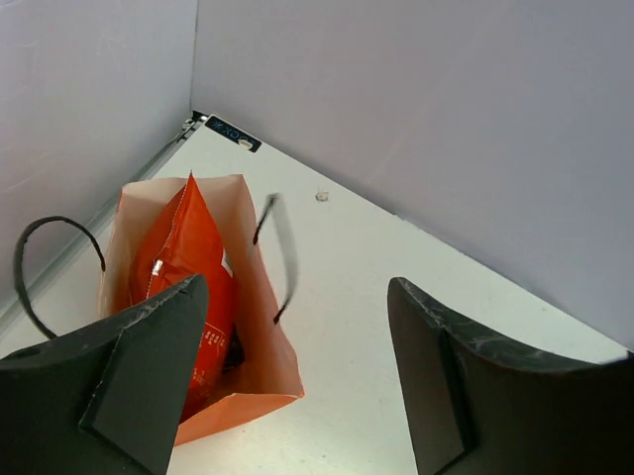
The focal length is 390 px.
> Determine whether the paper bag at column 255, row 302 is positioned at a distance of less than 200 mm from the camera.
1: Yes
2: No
2
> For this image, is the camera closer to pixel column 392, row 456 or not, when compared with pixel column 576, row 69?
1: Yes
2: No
2
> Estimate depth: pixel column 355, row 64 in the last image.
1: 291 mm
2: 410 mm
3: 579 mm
3
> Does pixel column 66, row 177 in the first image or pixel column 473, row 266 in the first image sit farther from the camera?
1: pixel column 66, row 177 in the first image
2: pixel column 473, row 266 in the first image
2
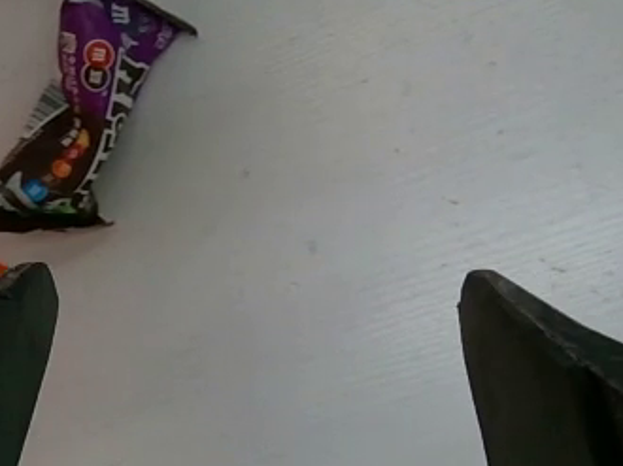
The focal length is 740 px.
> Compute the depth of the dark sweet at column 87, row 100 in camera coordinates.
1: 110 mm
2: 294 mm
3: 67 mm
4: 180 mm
2
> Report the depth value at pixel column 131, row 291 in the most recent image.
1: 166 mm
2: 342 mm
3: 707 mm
2
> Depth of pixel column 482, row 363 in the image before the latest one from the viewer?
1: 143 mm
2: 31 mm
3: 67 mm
3
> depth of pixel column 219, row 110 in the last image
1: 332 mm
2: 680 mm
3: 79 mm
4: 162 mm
1
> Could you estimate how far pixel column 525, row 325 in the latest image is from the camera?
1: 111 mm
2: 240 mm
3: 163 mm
1
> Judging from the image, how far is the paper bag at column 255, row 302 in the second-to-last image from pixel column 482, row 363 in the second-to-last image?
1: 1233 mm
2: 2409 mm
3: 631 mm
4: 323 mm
4
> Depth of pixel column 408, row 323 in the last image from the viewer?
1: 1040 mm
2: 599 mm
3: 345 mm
3
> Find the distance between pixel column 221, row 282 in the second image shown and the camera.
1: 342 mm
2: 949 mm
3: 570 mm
1
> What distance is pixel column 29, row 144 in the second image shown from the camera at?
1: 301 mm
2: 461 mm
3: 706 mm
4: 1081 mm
1
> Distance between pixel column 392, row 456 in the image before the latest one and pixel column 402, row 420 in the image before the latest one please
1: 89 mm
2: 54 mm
2
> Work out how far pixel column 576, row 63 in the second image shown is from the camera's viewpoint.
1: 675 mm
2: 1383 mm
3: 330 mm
3
